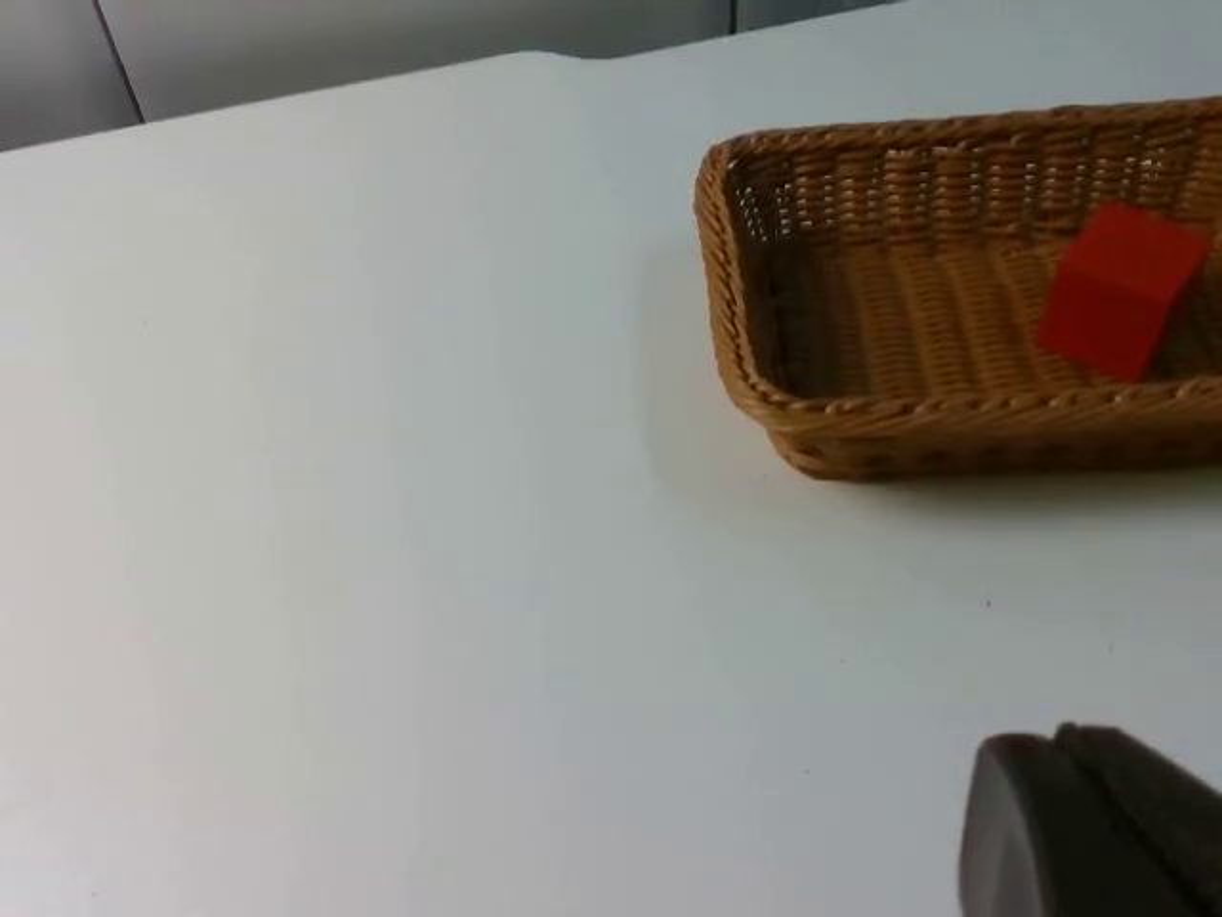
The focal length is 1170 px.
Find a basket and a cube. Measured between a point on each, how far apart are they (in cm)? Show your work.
Basket: at (764, 383), depth ≈ 47.5 cm
Cube: at (1121, 291), depth ≈ 51.2 cm
Gap across the image ≈ 16.4 cm
Depth gap = 51.2 - 47.5 = 3.7 cm
Straight-line distance = √(gap across the image² + depth gap²) = √(16.4² + 3.7²) = 16.8 cm
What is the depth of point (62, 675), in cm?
47.5
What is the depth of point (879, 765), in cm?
42.9
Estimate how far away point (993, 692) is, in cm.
44.6
